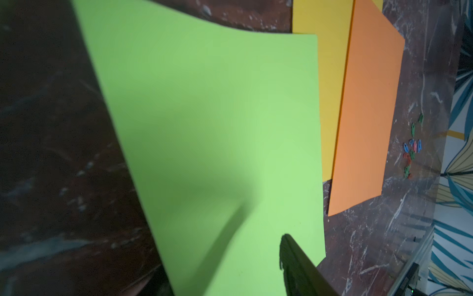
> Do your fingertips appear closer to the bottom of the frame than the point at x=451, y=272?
no
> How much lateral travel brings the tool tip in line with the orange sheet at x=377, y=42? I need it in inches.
right: 6.3 inches
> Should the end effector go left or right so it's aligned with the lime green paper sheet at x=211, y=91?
left
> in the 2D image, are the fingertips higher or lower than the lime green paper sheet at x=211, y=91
lower
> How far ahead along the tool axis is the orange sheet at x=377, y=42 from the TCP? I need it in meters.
roughly 0.155 meters
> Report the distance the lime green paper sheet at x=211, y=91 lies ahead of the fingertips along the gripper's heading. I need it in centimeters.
roughly 3.3 centimeters
